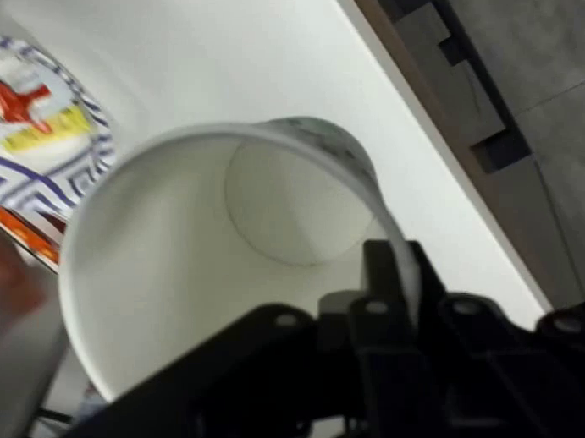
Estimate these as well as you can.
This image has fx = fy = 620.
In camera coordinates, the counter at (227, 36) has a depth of 0.397m.
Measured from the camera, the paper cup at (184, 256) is 0.209m away.
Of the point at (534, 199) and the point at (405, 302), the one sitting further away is the point at (534, 199).
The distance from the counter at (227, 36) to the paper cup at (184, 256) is 0.229m.
